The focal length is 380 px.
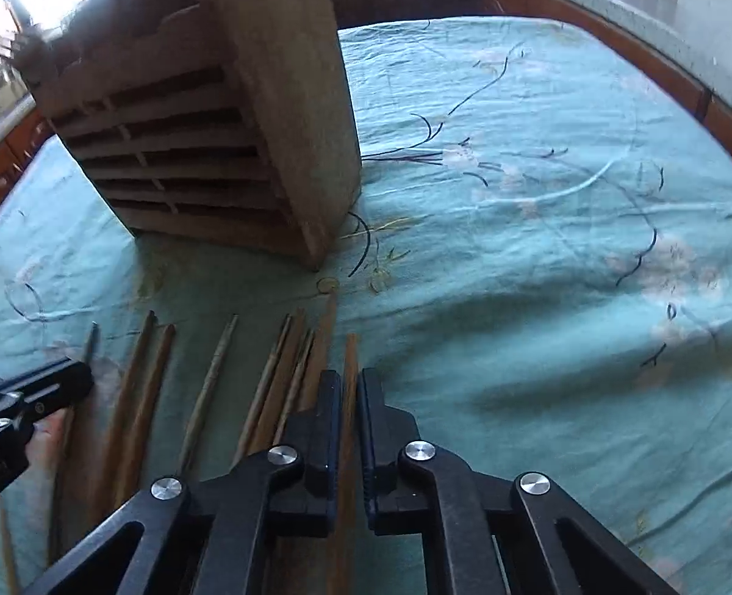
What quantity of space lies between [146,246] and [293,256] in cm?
10.3

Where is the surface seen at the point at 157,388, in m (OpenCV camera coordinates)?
(-0.087, 0.039, 0.138)

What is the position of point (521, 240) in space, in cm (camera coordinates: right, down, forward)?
(6.8, -2.4, 15.2)

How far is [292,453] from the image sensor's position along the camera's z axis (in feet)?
0.24

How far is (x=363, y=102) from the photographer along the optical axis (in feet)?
0.80

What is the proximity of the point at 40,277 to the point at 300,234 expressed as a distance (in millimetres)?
222

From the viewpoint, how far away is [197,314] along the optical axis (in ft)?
0.52

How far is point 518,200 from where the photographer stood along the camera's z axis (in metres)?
0.17

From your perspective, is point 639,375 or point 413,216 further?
point 413,216

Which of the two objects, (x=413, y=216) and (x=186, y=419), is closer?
(x=186, y=419)

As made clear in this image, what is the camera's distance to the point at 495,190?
17.1cm

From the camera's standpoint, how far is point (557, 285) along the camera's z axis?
5.37 inches

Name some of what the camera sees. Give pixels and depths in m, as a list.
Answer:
- brown wooden chopstick (350, 353): 0.136 m
- holder (215, 127): 0.109 m

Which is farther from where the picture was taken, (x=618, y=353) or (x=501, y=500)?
(x=618, y=353)

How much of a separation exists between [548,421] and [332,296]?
0.313 feet

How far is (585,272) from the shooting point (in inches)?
5.39

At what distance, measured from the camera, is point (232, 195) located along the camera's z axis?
13.9cm

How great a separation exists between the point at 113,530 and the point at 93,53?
0.487 ft
